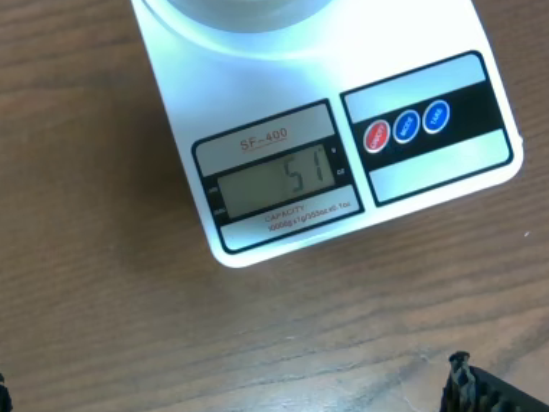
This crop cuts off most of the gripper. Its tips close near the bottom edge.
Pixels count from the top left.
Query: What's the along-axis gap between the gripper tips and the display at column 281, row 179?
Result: ~135 millimetres
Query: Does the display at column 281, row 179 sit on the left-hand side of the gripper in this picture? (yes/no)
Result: no
